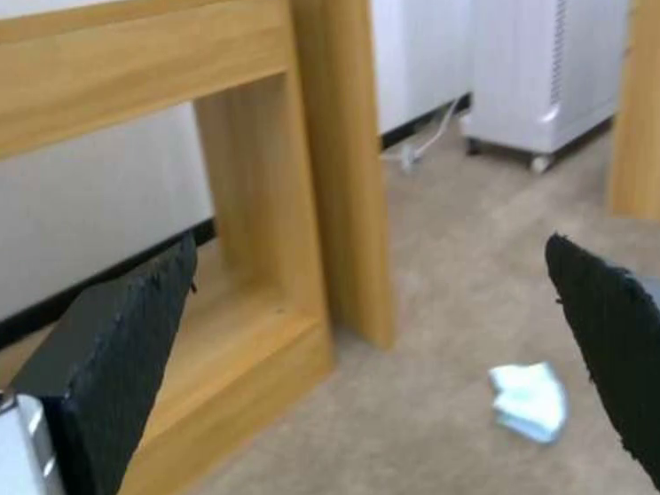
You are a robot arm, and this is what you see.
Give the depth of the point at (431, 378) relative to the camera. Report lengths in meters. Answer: 0.746 m
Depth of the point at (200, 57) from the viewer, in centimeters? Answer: 53.3 cm
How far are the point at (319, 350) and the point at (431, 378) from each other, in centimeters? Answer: 19.9 cm
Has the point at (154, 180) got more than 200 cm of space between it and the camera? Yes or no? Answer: no
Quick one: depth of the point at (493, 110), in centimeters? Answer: 136.6 cm
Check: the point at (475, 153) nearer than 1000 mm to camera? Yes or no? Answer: no
